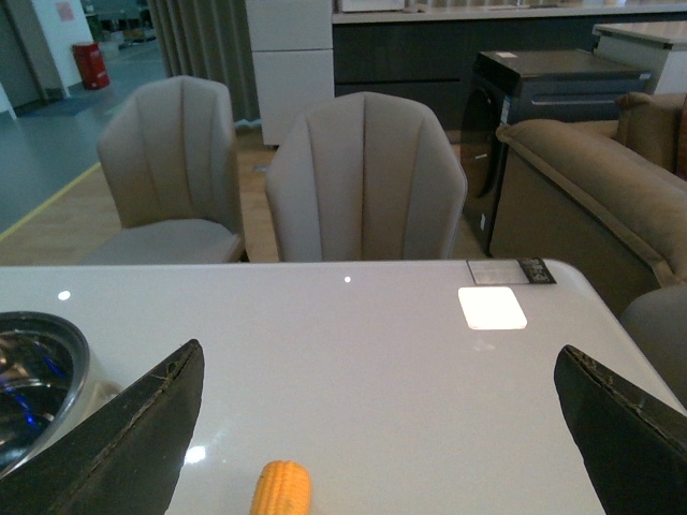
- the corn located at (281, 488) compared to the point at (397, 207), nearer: the corn located at (281, 488)
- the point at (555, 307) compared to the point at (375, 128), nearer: the point at (555, 307)
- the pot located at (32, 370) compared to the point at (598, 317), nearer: the pot located at (32, 370)
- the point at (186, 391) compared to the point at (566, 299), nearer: the point at (186, 391)
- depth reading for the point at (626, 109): 149 centimeters
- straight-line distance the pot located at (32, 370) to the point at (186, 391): 47 centimeters
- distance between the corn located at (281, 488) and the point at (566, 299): 55 centimeters
